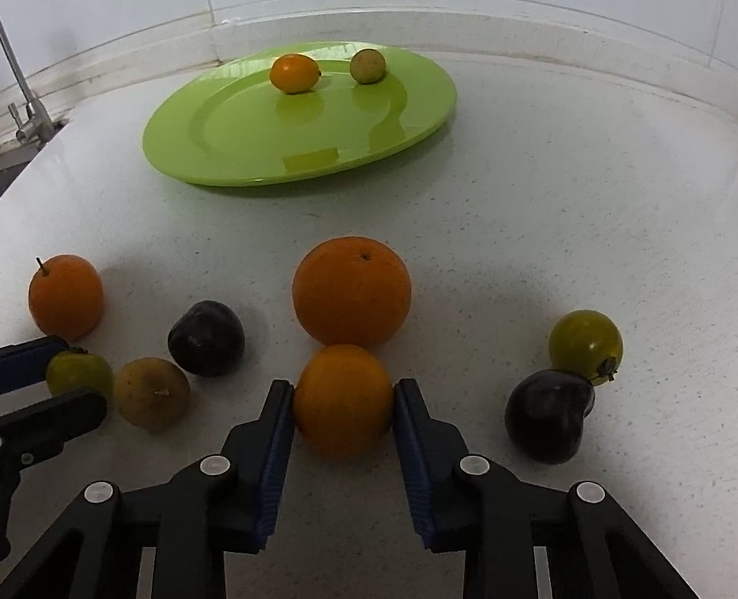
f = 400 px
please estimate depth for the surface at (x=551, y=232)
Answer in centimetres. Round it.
18 cm
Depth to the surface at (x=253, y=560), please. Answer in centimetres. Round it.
10 cm
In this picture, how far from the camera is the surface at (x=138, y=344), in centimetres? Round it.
15 cm
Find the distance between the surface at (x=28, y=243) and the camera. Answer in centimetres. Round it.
20 cm
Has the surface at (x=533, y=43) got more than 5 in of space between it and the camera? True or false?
true
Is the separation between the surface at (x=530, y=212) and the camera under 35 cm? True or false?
true
